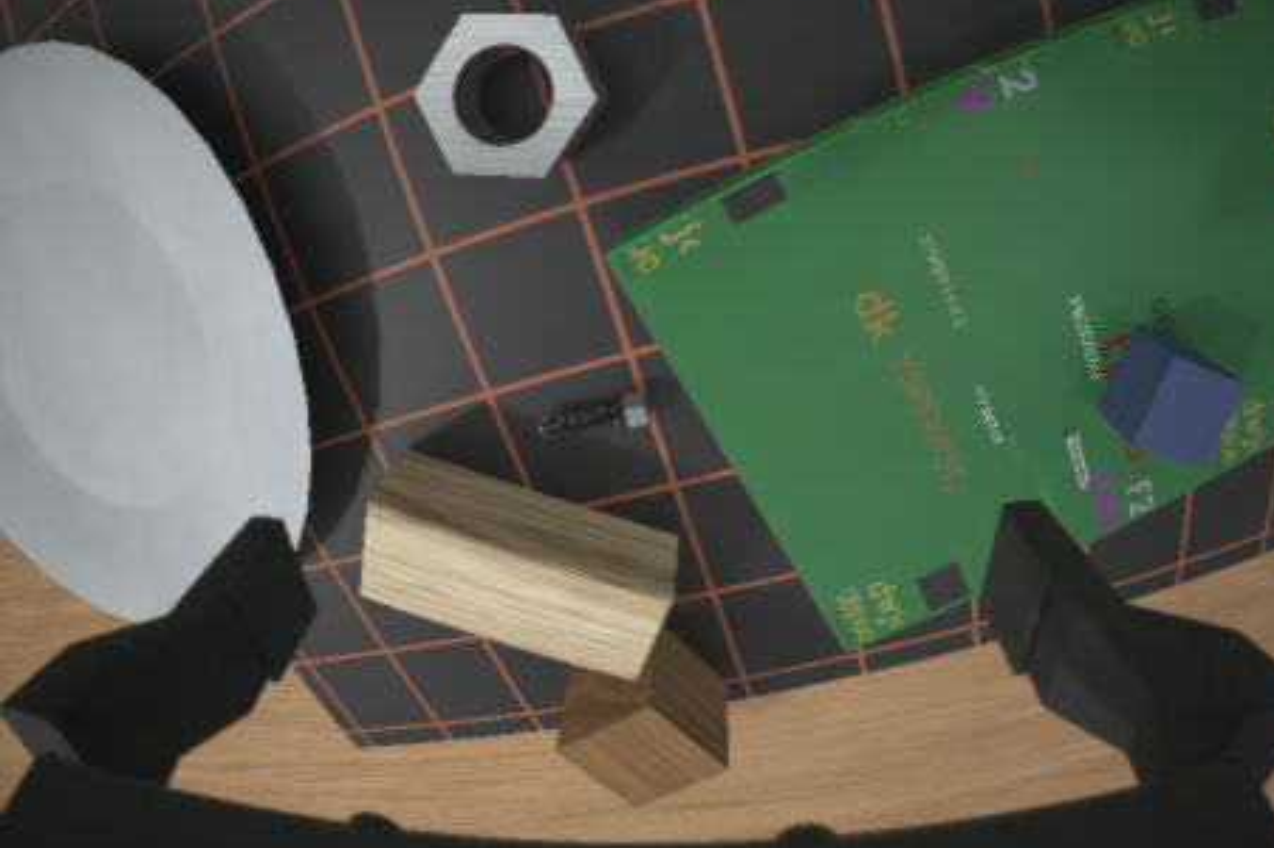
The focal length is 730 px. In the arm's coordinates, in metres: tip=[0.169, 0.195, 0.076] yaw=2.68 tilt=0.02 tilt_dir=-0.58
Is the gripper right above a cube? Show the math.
Cube: at (648, 725)
Where the gripper would land: (666, 340)
Offset right in the picture ≈ -0.011 m
Offset up in the picture ≈ -0.118 m
Picture right, in the arm's axes = (cos(yaw), sin(yaw)) = (cos(2.68), sin(2.68)) = (-0.895, 0.445)
Picture up, in the arm's axes = (-sin(yaw), cos(yaw)) = (-0.445, -0.895)
Move = offset right × picture right + offset up × picture up = -0.011 × (-0.895, 0.445) + (-0.118) × (-0.445, -0.895) = (0.062, 0.101) m
Goal = tip + move = (0.169, 0.195) + (0.062, 0.101) = (0.231, 0.296) m
Distance to move = √(0.062² + 0.101²) = 0.119 m
Lined up (within 0.02 m)? 0.119 ≥ 0.02, so no
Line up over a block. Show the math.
Block: at (518, 566)
Where the gripper would land: (666, 340)
Offset right in the picture ≈ -0.044 m
Offset up in the picture ≈ -0.061 m
Picture right, in the arm's axes = (cos(yaw), sin(yaw)) = (cos(2.68), sin(2.68)) = (-0.895, 0.445)
Picture up, in the arm's axes = (-sin(yaw), cos(yaw)) = (-0.445, -0.895)
Move = offset right × picture right + offset up × picture up = -0.044 × (-0.895, 0.445) + (-0.061) × (-0.445, -0.895) = (0.067, 0.035) m
Goal = tip + move = (0.169, 0.195) + (0.067, 0.035) = (0.236, 0.230) m
Distance to move = √(0.067² + 0.035²) = 0.076 m
Lined up already (within 0.02 m)? 0.076 ≥ 0.02, so no
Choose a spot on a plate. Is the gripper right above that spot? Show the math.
Plate: at (134, 340)
Where the gripper would land: (666, 340)
Offset right in the picture ≈ -0.186 m
Offset up in the picture ≈ 0.005 m
Picture right, in the arm's axes = (cos(yaw), sin(yaw)) = (cos(2.68), sin(2.68)) = (-0.895, 0.445)
Picture up, in the arm's axes = (-sin(yaw), cos(yaw)) = (-0.445, -0.895)
Move = offset right × picture right + offset up × picture up = -0.186 × (-0.895, 0.445) + 0.005 × (-0.445, -0.895) = (0.164, -0.087) m
Goal = tip + move = (0.169, 0.195) + (0.164, -0.087) = (0.333, 0.108) m
Distance to move = √(0.164² + (-0.087)²) = 0.186 m
Lined up (within 0.02 m)? 0.186 ≥ 0.02, so no
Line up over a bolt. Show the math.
Bolt: at (600, 416)
Where the gripper would land: (666, 340)
Offset right in the picture ≈ -0.021 m
Offset up in the picture ≈ -0.028 m
Picture right, in the arm's axes = (cos(yaw), sin(yaw)) = (cos(2.68), sin(2.68)) = (-0.895, 0.445)
Picture up, in the arm's axes = (-sin(yaw), cos(yaw)) = (-0.445, -0.895)
Move = offset right × picture right + offset up × picture up = -0.021 × (-0.895, 0.445) + (-0.028) × (-0.445, -0.895) = (0.031, 0.016) m
Goal = tip + move = (0.169, 0.195) + (0.031, 0.016) = (0.200, 0.211) m
Distance to move = √(0.031² + 0.016²) = 0.035 m
Lined up already (within 0.02 m)? 0.035 ≥ 0.02, so no
